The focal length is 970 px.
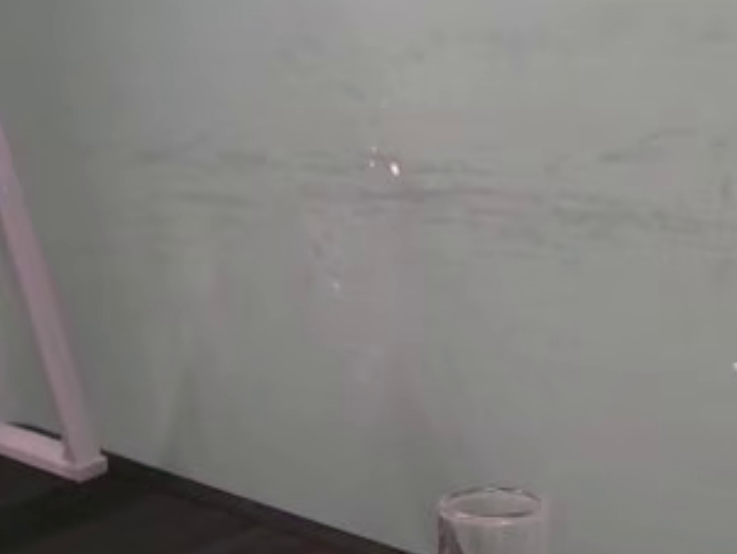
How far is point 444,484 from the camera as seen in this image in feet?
3.026

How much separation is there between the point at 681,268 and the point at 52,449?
0.502 metres

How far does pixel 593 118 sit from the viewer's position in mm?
747

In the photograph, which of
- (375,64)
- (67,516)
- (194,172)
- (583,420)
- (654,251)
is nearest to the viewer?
(67,516)

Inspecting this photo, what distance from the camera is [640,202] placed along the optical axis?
73.2 centimetres

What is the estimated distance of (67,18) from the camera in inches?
45.79

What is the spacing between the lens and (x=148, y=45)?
1076 millimetres

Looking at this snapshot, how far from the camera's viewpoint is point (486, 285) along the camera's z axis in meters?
0.842

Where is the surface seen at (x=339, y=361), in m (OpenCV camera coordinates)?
(-0.029, 0.087, 0.981)

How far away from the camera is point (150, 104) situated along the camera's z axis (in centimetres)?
109.4

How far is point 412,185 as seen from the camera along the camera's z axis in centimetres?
87.5

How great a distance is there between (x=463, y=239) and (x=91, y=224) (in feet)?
1.829

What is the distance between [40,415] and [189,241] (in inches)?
18.20

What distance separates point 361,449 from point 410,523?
91 mm

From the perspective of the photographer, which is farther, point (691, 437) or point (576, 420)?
point (576, 420)

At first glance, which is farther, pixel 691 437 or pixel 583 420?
pixel 583 420

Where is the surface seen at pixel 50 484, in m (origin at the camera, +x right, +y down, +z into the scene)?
(-0.235, 0.154, 0.715)

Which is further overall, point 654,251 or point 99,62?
point 99,62

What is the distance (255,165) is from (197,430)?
351mm

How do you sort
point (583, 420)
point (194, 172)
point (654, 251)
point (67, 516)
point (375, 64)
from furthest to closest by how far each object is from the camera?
point (194, 172) > point (375, 64) > point (583, 420) > point (654, 251) > point (67, 516)

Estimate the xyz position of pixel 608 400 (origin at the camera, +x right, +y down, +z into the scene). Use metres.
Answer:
(0.198, 0.102, 0.780)

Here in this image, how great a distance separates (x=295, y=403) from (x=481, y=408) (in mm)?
248

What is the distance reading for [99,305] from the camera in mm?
1245
